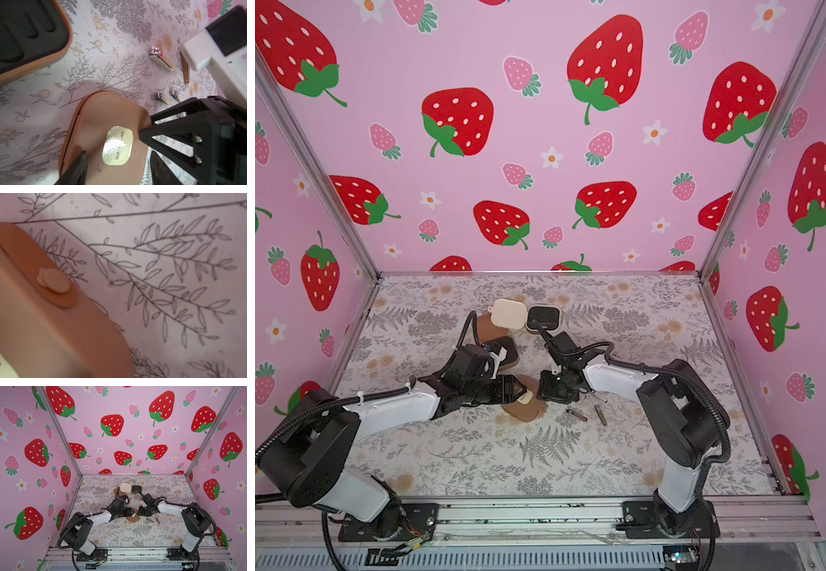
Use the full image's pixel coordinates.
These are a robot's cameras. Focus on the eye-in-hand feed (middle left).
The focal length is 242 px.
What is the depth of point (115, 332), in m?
0.100
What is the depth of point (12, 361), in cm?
9.8
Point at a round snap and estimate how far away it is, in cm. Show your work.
Position in the image: (53, 286)
Edge pixels: (38, 273), (70, 287)
Apparent size = √((70 - 38)² + (287 - 273)²) = 35 px
Actual size ≈ 1.3 cm
Distance from the camera = focal length · actual size / apparent size = 242 · 1.3 / 35 = 9.0 cm
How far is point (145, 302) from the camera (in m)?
0.093
